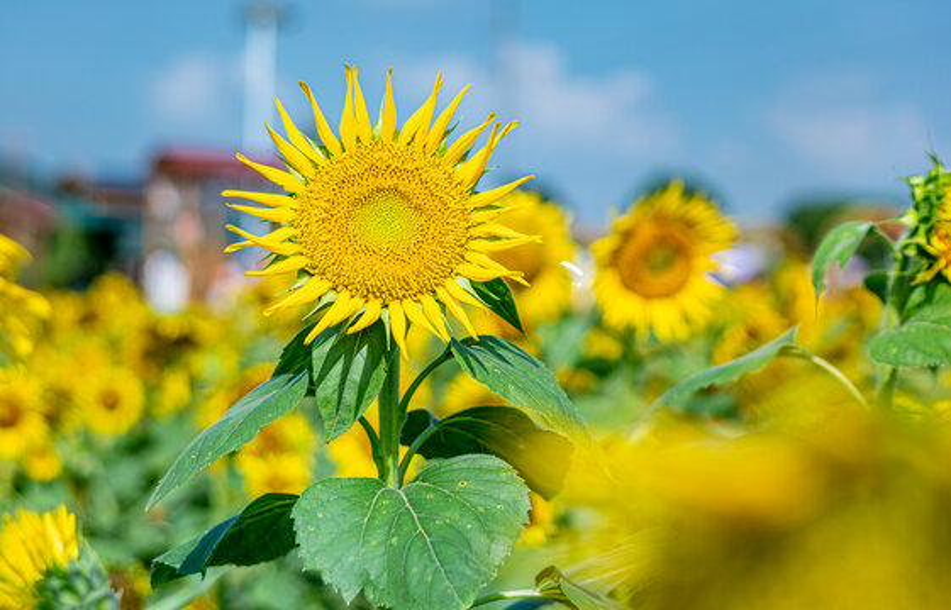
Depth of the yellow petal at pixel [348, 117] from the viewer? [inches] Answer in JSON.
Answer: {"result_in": 39.5}
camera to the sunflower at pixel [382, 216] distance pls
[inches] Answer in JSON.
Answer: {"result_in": 39.6}
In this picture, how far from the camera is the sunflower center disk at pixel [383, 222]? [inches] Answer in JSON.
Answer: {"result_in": 39.6}
